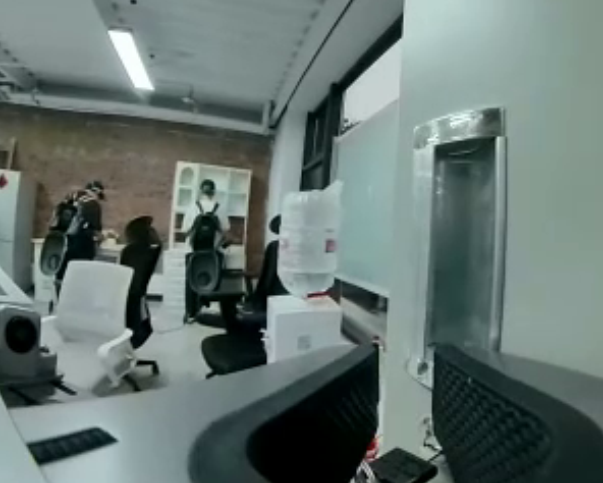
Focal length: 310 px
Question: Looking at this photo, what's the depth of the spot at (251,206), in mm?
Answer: approx. 4421 millimeters

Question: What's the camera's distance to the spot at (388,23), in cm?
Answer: approx. 181.2 centimeters

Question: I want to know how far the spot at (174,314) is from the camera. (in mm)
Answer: approx. 3769 millimeters

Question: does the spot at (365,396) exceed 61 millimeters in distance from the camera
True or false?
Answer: true

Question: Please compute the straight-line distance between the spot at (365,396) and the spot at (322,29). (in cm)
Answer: approx. 272.1 centimeters

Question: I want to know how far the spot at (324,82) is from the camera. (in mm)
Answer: approx. 2950 millimeters

